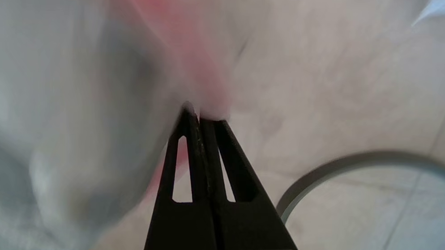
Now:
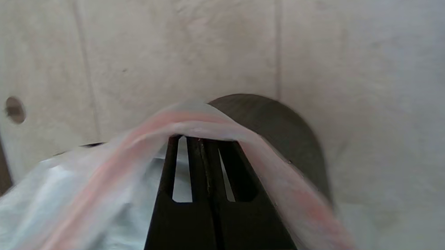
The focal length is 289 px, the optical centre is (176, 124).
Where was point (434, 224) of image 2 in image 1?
[310, 128]
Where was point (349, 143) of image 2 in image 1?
[248, 46]
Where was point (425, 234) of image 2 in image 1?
[302, 138]
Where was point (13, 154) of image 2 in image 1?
out of view
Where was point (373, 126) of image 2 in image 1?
[270, 27]
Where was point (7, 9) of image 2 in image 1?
out of view
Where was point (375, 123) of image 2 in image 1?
[273, 24]
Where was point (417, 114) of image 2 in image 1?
[310, 15]
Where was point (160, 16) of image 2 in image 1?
out of view
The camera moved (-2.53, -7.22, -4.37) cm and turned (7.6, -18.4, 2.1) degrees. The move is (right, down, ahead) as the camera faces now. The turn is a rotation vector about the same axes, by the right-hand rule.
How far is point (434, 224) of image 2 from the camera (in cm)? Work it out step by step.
In image 1: (310, 128)
Lens distortion: small
With the camera's turn undone = (310, 128) rotated by (-7.6, 18.4, -2.1) degrees = (452, 165)
Disparity in y = 165 - 224 = -59 px
Pixels from centre = 165 - 124 = 41 px
Depth = (focal length * move down - pixels from centre * move ahead) / disparity = (289 * (-7.22) - 41 * (-4.37)) / (-59) = (-2086.58 - (-179.17)) / (-59) = -1907.41 / (-59) = 32.3 cm
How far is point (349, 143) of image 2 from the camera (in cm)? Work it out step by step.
In image 1: (248, 46)
Lens distortion: small
With the camera's turn undone = (248, 46) rotated by (-7.6, 18.4, -2.1) degrees = (353, 73)
Disparity in y = 73 - 143 = -70 px
Pixels from centre = 73 - 124 = -51 px
Depth = (focal length * move down - pixels from centre * move ahead) / disparity = (289 * (-7.22) - (-51) * (-4.37)) / (-70) = (-2086.58 - 222.87) / (-70) = -2309.45 / (-70) = 33.0 cm
